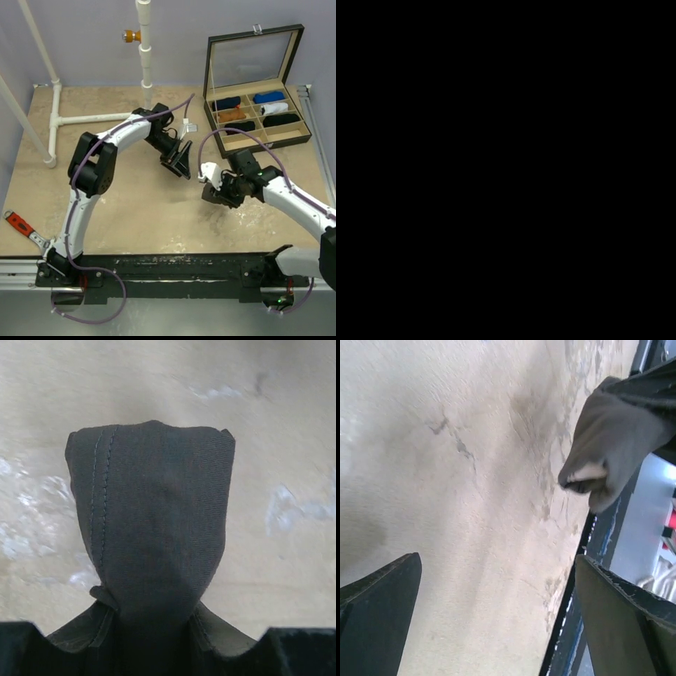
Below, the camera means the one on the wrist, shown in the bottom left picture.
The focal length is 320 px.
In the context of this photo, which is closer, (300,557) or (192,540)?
(192,540)

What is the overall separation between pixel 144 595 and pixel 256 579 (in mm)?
133

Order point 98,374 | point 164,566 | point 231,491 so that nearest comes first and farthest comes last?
point 164,566, point 98,374, point 231,491

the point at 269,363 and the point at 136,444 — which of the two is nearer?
the point at 136,444

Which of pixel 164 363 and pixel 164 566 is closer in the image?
pixel 164 566

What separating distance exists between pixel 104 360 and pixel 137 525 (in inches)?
4.29

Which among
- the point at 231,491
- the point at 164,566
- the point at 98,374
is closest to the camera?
the point at 164,566

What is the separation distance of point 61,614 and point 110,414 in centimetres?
12.8

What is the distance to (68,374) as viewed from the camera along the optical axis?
0.166 m

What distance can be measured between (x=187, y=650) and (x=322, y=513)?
0.490 ft

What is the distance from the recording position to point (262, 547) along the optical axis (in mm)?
209

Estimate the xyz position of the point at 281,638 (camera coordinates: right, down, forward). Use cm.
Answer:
(1.3, 1.5, 3.6)

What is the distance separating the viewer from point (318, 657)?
32 millimetres

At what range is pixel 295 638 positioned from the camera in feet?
0.114

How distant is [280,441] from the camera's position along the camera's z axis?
0.192 meters

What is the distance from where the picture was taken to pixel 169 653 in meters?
0.105

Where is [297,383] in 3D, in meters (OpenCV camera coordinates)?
(0.074, -0.071, 0.185)

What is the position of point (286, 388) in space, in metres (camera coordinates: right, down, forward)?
(0.068, -0.069, 0.185)

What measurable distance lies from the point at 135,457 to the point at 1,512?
0.118m

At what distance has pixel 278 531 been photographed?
0.207m

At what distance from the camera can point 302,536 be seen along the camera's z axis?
21.1cm

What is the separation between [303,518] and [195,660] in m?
0.151

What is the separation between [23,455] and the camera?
17.3 centimetres
